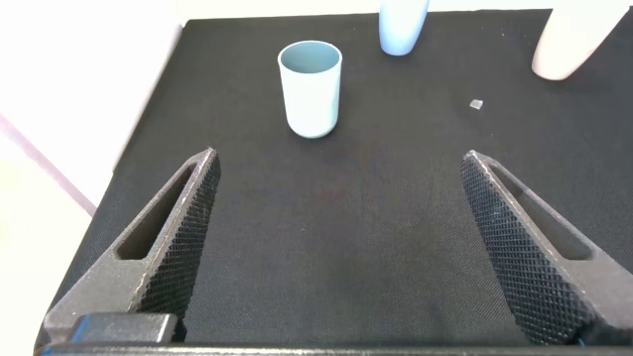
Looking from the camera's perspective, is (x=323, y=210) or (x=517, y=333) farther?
(x=323, y=210)

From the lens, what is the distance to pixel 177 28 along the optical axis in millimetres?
600

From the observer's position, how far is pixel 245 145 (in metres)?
0.411

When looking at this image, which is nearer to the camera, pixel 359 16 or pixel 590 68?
pixel 590 68

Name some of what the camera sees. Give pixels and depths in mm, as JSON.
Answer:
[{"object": "light blue cup", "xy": [402, 28], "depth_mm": 494}, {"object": "cream-beige cup", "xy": [566, 42], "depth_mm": 436}, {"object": "teal-green cup", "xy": [311, 86], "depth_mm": 344}]

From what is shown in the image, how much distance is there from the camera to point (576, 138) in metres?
0.404

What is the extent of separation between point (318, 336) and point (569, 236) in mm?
221

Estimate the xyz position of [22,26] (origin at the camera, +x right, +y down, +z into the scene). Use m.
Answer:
(-0.278, -0.144, 0.295)

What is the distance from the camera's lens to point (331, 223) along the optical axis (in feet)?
1.086

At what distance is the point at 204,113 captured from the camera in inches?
17.96

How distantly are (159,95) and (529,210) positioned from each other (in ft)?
1.701

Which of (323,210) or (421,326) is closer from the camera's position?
(421,326)

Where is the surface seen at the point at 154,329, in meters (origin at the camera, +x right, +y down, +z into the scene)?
(-0.030, 0.028, 0.059)

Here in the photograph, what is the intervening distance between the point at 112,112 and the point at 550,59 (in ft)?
2.010

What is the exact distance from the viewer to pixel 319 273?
296 millimetres

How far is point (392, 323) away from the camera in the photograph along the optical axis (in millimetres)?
265

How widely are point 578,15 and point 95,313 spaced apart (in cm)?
56.6

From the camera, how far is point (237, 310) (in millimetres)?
275
